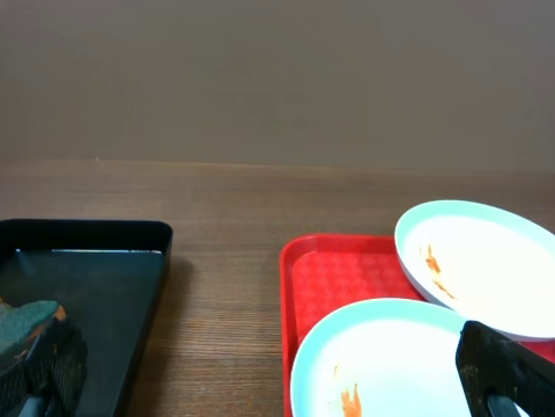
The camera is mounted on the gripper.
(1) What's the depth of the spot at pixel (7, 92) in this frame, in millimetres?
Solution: It's about 561 mm away.
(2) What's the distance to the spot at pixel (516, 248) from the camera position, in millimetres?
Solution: 408 mm.
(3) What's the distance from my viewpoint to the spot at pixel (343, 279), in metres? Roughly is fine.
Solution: It's roughly 0.38 m from the lens.
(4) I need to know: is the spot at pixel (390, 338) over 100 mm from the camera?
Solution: yes
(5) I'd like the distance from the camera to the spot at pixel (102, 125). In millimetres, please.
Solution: Roughly 588 mm from the viewpoint.
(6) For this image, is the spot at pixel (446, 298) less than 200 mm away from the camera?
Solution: no
